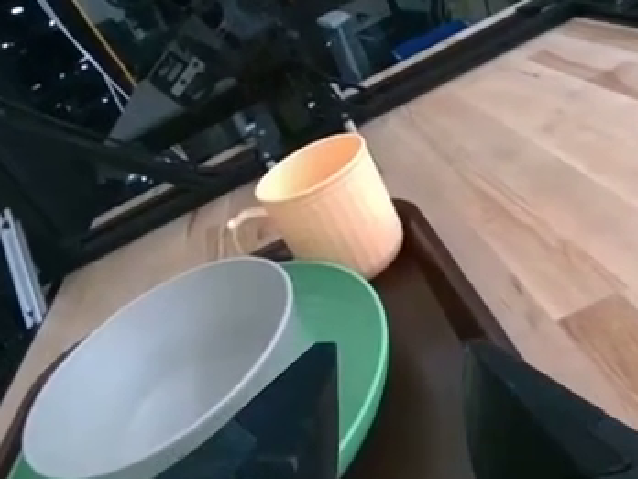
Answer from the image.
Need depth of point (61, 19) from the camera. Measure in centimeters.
336.2cm

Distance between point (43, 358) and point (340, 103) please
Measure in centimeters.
44.7cm

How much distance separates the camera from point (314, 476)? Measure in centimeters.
7.0cm

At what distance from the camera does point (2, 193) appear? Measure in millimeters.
732mm

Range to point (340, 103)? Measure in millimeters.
751mm

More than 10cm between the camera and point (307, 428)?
no

